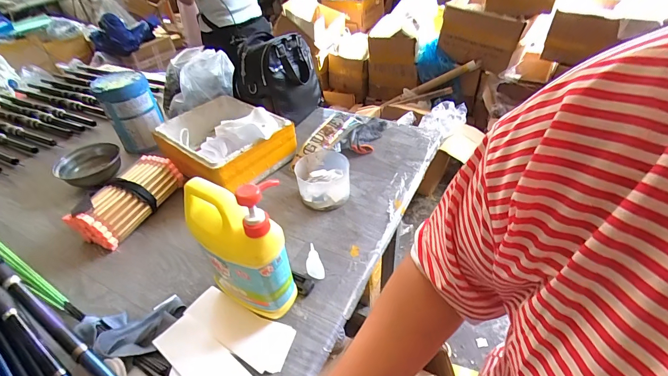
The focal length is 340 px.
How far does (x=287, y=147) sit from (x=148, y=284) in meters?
0.415

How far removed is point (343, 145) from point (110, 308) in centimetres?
59.8

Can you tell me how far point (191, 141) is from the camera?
0.923 meters

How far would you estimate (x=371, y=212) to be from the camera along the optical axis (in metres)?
0.709

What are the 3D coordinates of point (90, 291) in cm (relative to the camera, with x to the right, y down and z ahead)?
(-43.5, 18.4, 60.7)

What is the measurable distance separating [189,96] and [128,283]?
0.619m

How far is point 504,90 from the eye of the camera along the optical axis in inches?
80.74

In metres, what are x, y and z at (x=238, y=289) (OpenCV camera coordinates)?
(-0.139, 0.148, 0.495)

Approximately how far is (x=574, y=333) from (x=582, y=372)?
0.060ft

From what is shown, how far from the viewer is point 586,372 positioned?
0.571 ft

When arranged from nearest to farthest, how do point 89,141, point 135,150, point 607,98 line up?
point 607,98, point 135,150, point 89,141

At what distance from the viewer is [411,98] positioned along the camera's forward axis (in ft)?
7.734

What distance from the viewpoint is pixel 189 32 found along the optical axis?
67.38 inches

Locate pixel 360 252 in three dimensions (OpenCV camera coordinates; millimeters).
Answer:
(50, 120, 629)

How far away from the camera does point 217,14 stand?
5.539 feet

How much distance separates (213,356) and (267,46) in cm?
76.0

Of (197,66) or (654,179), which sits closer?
(654,179)

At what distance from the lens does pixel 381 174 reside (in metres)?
0.812

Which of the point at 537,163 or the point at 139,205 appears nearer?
the point at 537,163

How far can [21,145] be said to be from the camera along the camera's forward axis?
1.007 metres

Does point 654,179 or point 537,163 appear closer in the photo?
point 654,179

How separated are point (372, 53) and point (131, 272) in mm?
2504

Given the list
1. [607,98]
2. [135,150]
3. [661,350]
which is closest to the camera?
[661,350]
